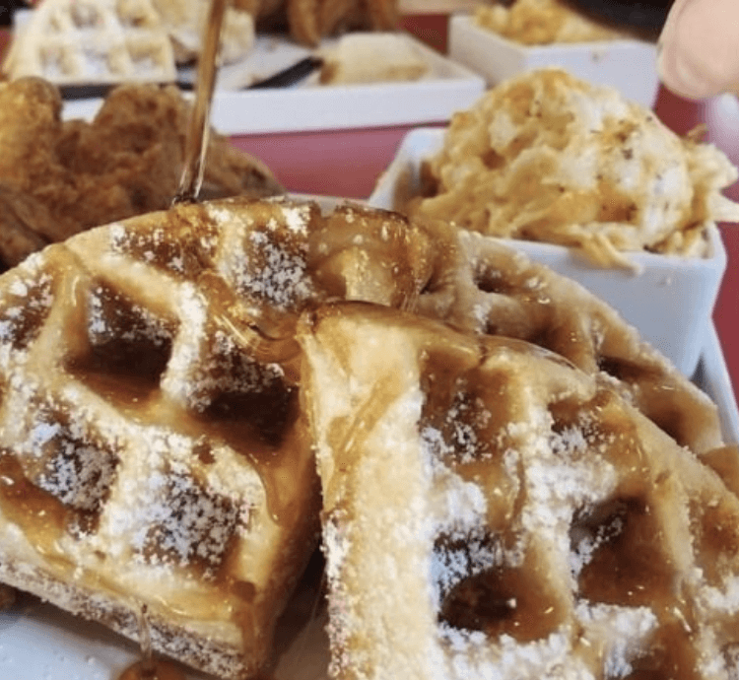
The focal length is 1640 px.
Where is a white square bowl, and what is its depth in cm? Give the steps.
Position in the image: (631, 294)
Edges: (391, 164), (710, 320)
Apparent size = sqrt((710 - 391)^2 + (320 - 164)^2) = 355 px
True size ≈ 10.5 cm
Depth = focal length * true size / apparent size = 1640 * 10.5 / 355 = 48.5 cm
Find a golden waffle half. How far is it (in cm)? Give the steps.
Position in the image: (559, 326)
Edges: (426, 226), (718, 424)
Apparent size = sqrt((718 - 426)^2 + (424 - 226)^2) = 353 px
True size ≈ 8.5 cm
Depth = focal length * true size / apparent size = 1640 * 8.5 / 353 = 39.5 cm
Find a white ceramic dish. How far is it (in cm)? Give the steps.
Position in the image: (324, 99)
Edges: (64, 107), (484, 87)
Apparent size = sqrt((484 - 64)^2 + (107 - 87)^2) = 420 px
True size ≈ 20.2 cm
Depth = focal length * true size / apparent size = 1640 * 20.2 / 420 = 78.9 cm
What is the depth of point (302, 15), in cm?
92.1
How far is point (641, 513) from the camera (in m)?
0.350
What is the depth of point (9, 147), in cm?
49.8
